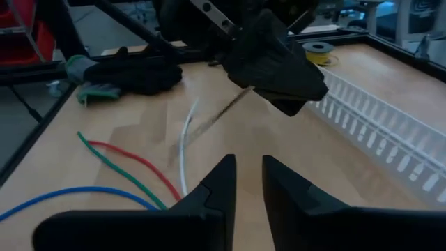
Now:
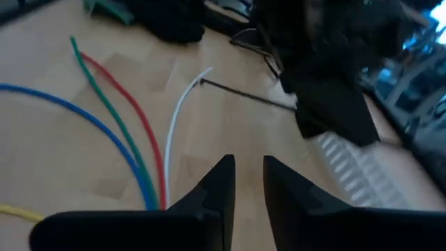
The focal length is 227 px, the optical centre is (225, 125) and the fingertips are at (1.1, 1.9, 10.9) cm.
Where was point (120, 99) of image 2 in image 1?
[133, 163]
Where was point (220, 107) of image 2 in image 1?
[219, 128]
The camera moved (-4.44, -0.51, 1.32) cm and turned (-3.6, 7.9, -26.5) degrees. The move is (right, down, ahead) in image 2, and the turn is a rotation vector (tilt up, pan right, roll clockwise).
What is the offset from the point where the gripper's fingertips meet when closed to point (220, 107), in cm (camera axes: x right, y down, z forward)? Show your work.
Match in image 1: (219, 128)
Lens distortion: small
Without the rotation = (219, 128) rotated by (3.6, -7.9, 26.5) degrees = (191, 104)
Shift in x = 191 - 220 = -29 px
Pixels from centre = 191 - 225 = -34 px
Depth = (focal length * move right - pixels from centre * move ahead) / shift = (227 * (-4.44) - (-34) * 1.32) / (-29) = (-1007.88 - (-44.88)) / (-29) = -963 / (-29) = 33.2 cm
Right of the camera = (x - centre x) * depth / focal length = (220 - 225) * 33.2 / 227 = -0.7 cm
Down from the camera = (y - centre y) * depth / focal length = (107 - 125) * 33.2 / 227 = -2.6 cm
Offset = (right, down, depth) - fingertips = (-0.7, -2.6, 33.2) - (1.1, 1.9, 10.9) = (-1.8, -4.5, 22.3) cm
If I closed now, would that point be between the fingertips? no
